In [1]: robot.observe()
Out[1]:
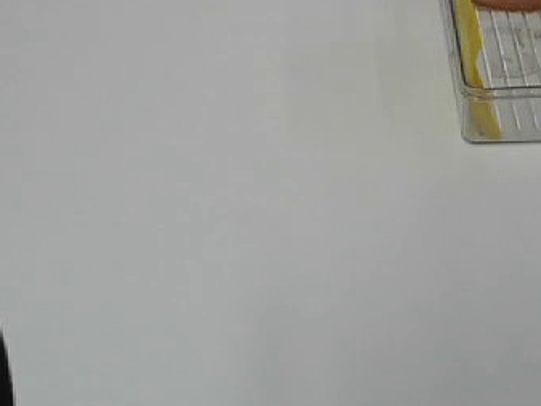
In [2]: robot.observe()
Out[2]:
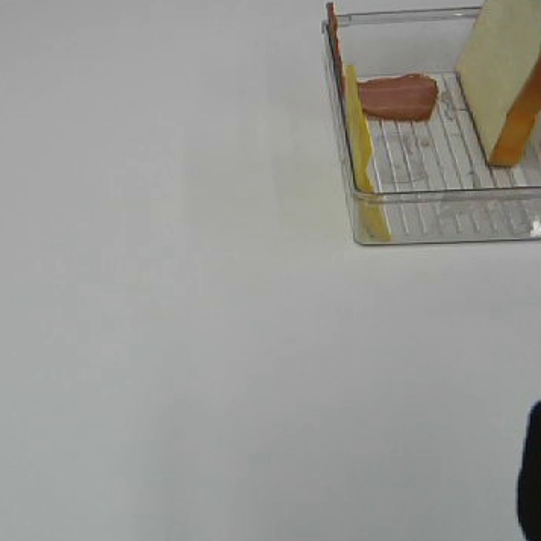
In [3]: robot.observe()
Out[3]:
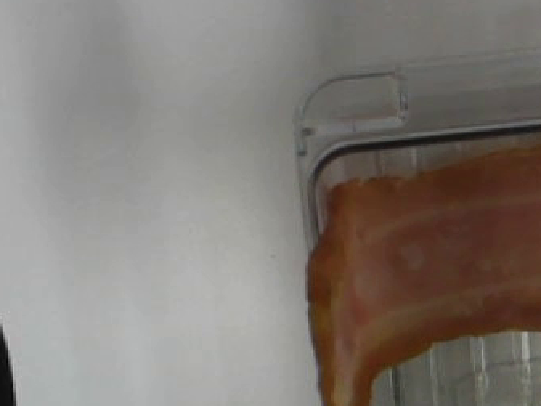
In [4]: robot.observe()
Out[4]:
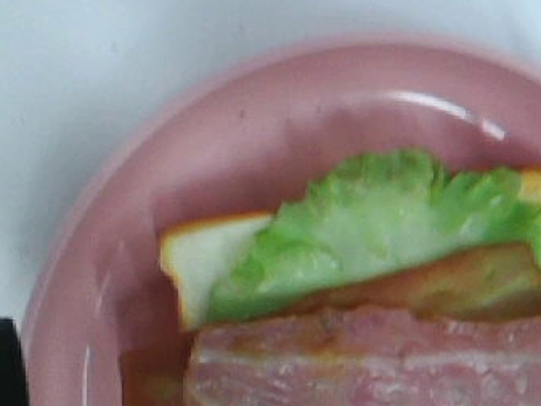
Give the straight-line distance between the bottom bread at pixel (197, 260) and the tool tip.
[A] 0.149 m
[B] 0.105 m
B
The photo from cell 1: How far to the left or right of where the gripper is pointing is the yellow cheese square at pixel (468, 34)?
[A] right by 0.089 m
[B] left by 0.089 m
A
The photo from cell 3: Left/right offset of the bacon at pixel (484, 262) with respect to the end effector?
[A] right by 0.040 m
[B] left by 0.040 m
A
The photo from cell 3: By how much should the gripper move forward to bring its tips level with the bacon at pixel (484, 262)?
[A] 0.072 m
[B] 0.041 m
A
